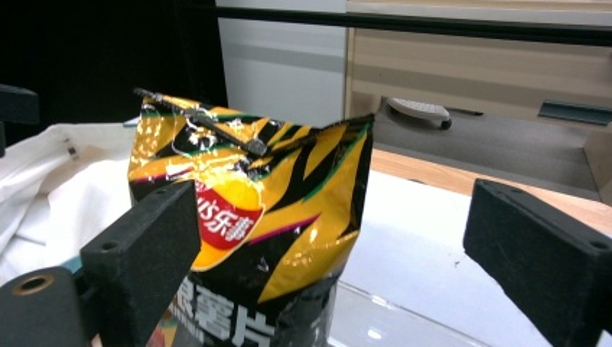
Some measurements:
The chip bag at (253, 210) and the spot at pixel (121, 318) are 90 millimeters apart.
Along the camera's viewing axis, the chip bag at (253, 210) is 150 millimeters out.
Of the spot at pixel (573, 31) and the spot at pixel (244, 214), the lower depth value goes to the spot at pixel (244, 214).
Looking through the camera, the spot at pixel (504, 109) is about 1260 millimeters away.
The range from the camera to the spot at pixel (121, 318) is 61 millimeters.
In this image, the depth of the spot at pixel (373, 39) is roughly 1371 millimeters.
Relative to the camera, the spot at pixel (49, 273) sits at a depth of 58 millimeters.
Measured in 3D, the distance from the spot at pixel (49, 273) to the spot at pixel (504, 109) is 1499 millimeters.
